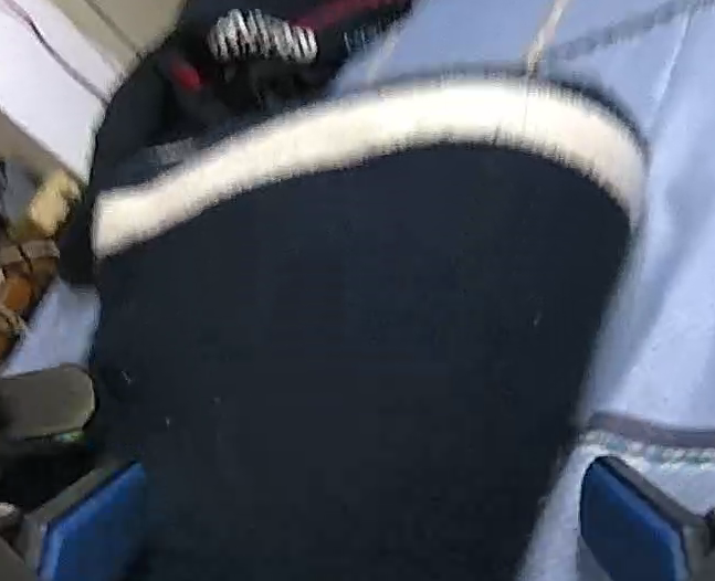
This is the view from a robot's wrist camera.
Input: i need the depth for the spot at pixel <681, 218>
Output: 22.2cm
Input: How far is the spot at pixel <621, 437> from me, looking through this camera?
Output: 19.3cm
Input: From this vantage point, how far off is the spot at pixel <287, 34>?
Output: 49.9cm
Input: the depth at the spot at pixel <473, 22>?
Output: 42.5cm
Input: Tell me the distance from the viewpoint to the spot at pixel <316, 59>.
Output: 50.3cm
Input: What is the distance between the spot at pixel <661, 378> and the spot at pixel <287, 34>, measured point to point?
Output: 37.4cm
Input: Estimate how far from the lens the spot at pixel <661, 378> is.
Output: 19.5cm
